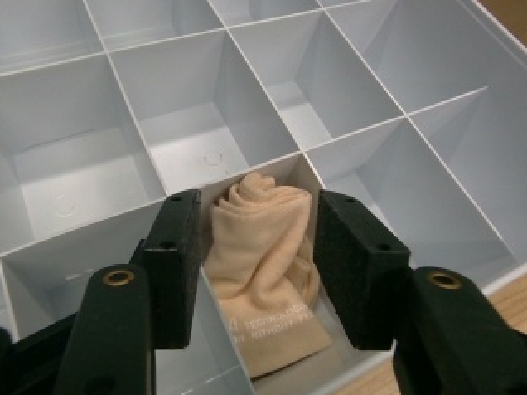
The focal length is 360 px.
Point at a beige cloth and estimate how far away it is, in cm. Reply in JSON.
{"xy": [261, 271], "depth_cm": 15.1}
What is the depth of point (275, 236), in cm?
14.7
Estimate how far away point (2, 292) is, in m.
0.145
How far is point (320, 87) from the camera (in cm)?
22.5
